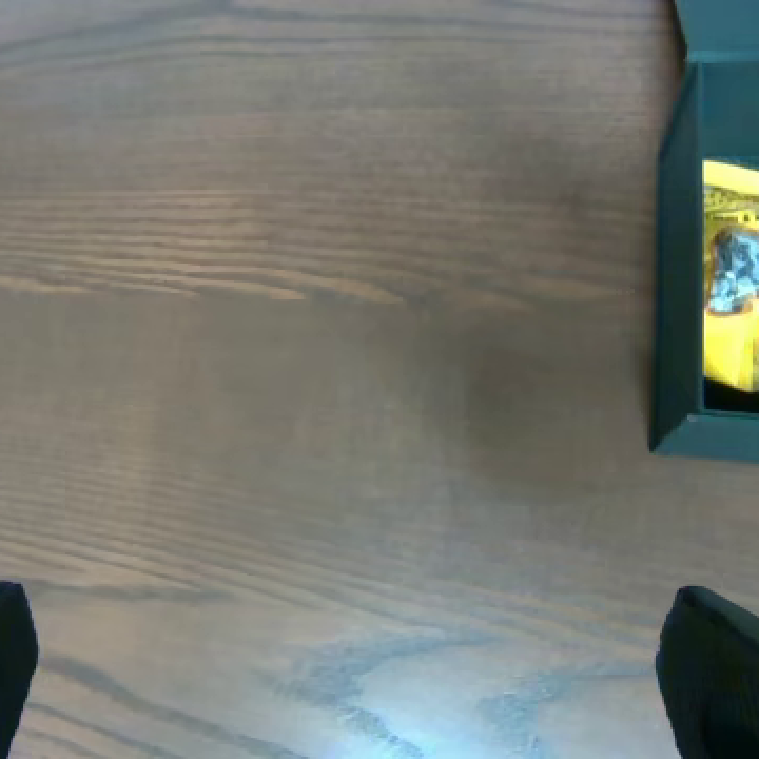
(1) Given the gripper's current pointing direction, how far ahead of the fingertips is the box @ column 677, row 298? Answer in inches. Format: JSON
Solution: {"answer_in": 9.8}
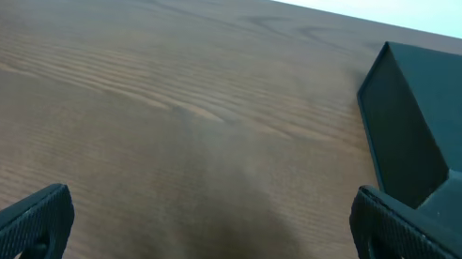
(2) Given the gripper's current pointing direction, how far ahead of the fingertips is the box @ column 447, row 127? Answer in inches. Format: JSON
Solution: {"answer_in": 5.1}
